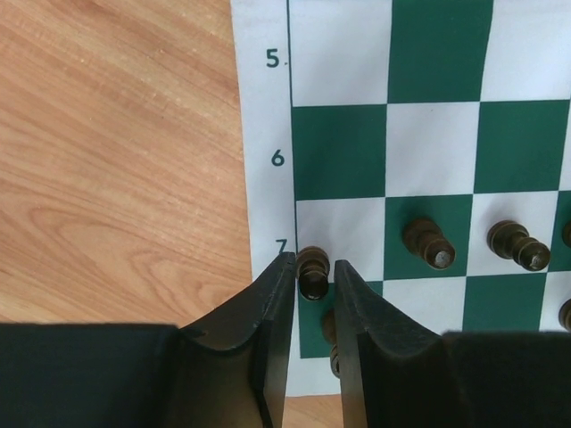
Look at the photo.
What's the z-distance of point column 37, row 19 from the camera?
~14.6cm
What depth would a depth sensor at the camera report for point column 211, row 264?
~16.7cm
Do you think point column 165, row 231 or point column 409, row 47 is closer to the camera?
point column 409, row 47
